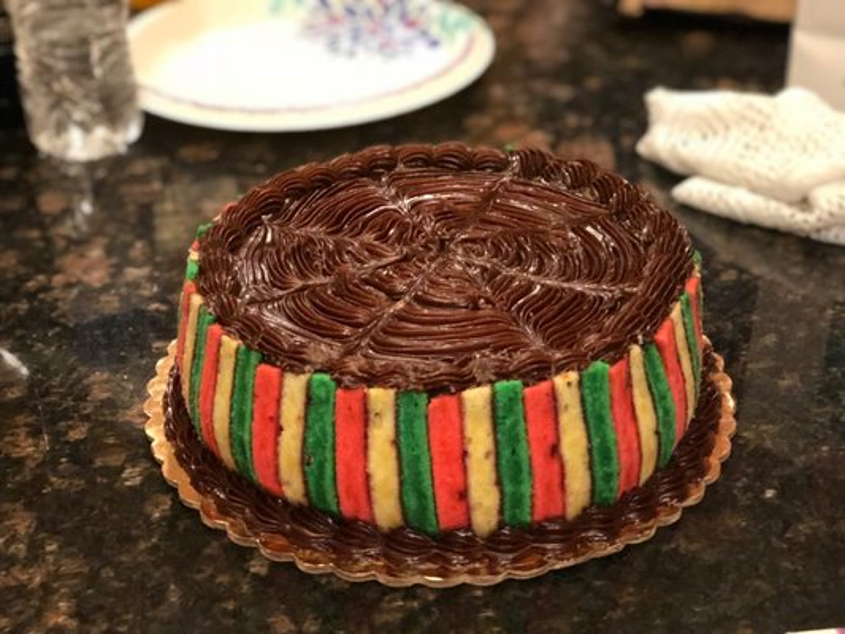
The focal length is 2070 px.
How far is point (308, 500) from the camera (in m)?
0.866
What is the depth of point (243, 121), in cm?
118.8
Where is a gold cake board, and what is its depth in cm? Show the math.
Pixel: (444, 576)
Edges: (187, 504), (701, 495)
Apparent size = √((701 - 187)² + (504 - 495)²) = 514 px
True size ≈ 21.7 cm
Distance = focal length × true size / apparent size = 2070 × 21.7 / 514 = 87.4 cm
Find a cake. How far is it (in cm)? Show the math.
Pixel: (441, 343)
Edges: (179, 347), (703, 338)
Apparent size = √((703 - 179)² + (347 - 338)²) = 524 px
True size ≈ 22.0 cm
Distance = focal length × true size / apparent size = 2070 × 22.0 / 524 = 86.9 cm
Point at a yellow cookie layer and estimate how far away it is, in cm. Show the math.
Pixel: (481, 460)
Edges: (476, 387), (485, 534)
Apparent size = √((485 - 476)² + (534 - 387)²) = 147 px
True size ≈ 6.0 cm
Distance = focal length × true size / apparent size = 2070 × 6.0 / 147 = 84.5 cm
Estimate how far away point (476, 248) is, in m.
0.922
